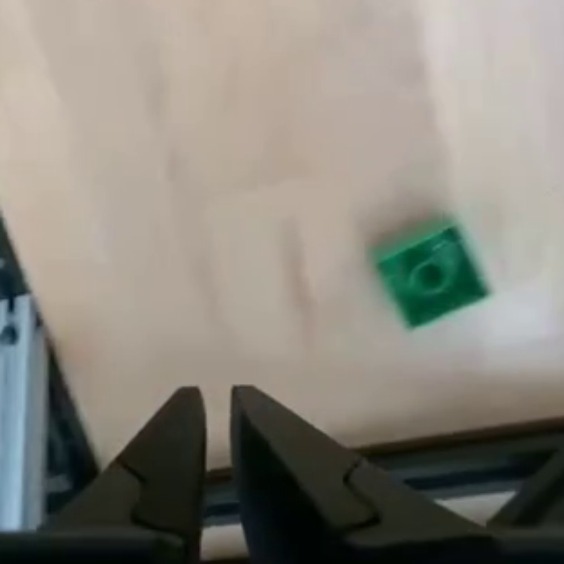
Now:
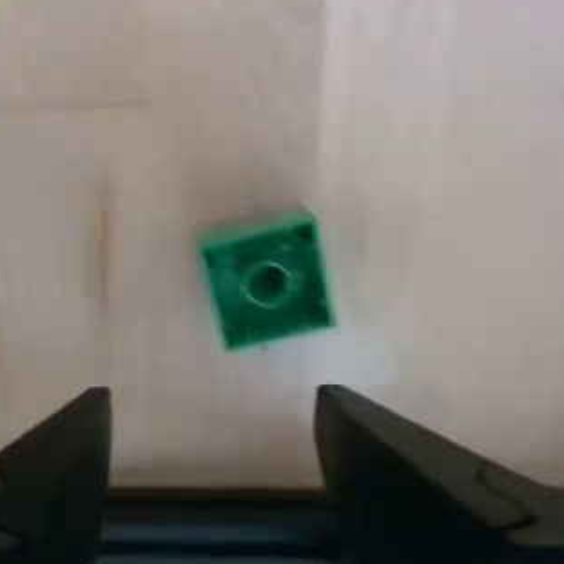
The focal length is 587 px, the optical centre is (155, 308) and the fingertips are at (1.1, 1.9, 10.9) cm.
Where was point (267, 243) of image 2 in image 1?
[423, 248]
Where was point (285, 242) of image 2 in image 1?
[436, 244]
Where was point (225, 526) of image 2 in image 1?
[434, 464]
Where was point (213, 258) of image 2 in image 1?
[385, 268]
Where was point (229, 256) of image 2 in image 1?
[397, 264]
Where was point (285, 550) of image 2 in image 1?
[487, 476]
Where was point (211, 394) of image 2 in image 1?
[404, 365]
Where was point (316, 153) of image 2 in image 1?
[446, 171]
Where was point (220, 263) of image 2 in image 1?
[392, 271]
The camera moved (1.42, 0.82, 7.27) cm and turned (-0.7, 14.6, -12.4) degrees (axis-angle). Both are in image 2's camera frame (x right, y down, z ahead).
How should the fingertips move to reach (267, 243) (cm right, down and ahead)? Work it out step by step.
Match in image 1: (423, 248)
Lens distortion: small
With the camera's turn undone = (423, 248) rotated by (0.7, -14.6, 12.4) degrees = (266, 285)
Parallax in y = 285 − 243 = 42 px
Pixels from centre = 285 − 308 = -23 px
Depth = (focal length × move down − pixels from centre × move ahead) / parallax = (587 × 0.82 − (-23) × 7.27) / 42 = (481.34 − (-167.21)) / 42 = 648.55 / 42 = 15.4 cm
Right of the camera = (x − centre x) × depth / focal length = (267 − 155) × 15.4 / 587 = 2.9 cm
Down from the camera = (y − centre y) × depth / focal length = (243 − 308) × 15.4 / 587 = -1.7 cm
From the fingertips = (right, down, depth) − fingertips = (2.9, -1.7, 15.4) − (1.1, 1.9, 10.9) = (1.8, -3.6, 4.5) cm
Would the fingertips close on that exact spot? no
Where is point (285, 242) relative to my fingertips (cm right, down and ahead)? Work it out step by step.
Match in image 1: (436, 244)
Lens distortion: small
With the camera's turn undone = (436, 244) rotated by (0.7, -14.6, 12.4) degrees = (277, 284)
Parallax in y = 284 − 242 = 42 px
Pixels from centre = 284 − 308 = -24 px
Depth = (focal length × move down − pixels from centre × move ahead) / parallax = (587 × 0.82 − (-24) × 7.27) / 42 = (481.34 − (-174.48)) / 42 = 655.82 / 42 = 15.6 cm
Right of the camera = (x − centre x) × depth / focal length = (285 − 155) × 15.6 / 587 = 3.5 cm
Down from the camera = (y − centre y) × depth / focal length = (242 − 308) × 15.6 / 587 = -1.8 cm
From the fingertips = (right, down, depth) − fingertips = (3.5, -1.8, 15.6) − (1.1, 1.9, 10.9) = (2.4, -3.7, 4.7) cm
Would the fingertips close on that exact spot? no
